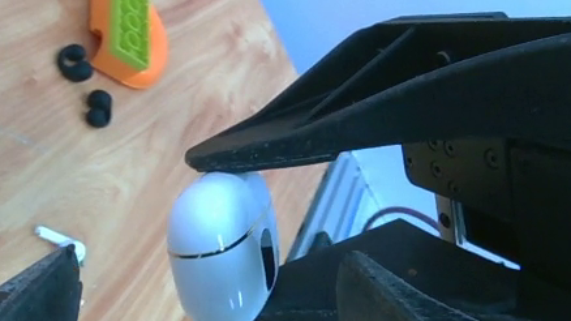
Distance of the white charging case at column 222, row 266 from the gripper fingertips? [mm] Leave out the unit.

4

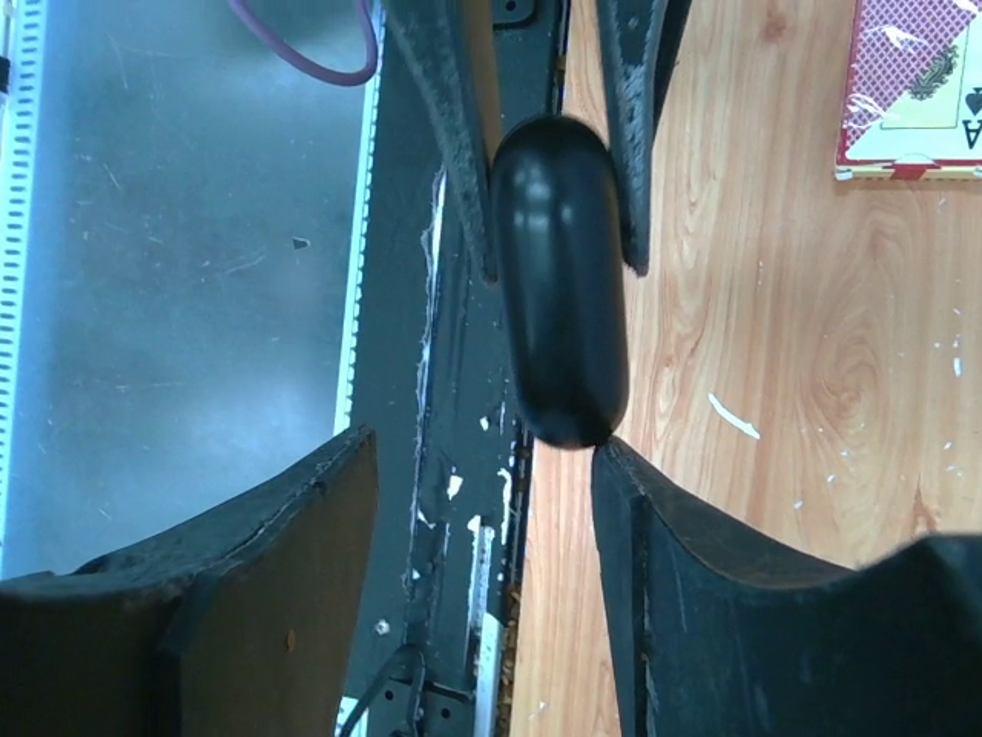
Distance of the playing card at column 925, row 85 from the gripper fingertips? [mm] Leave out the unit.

293

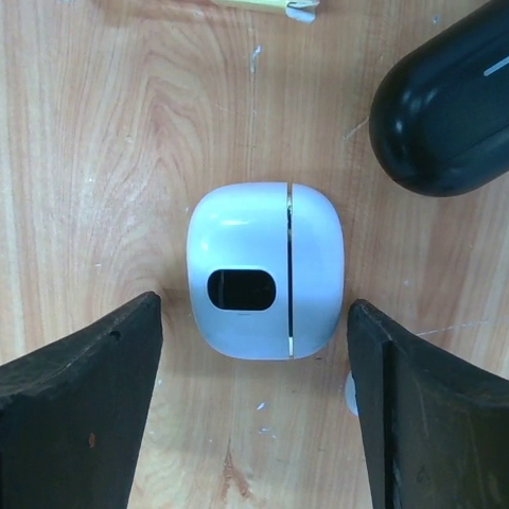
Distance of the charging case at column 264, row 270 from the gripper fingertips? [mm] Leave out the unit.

20

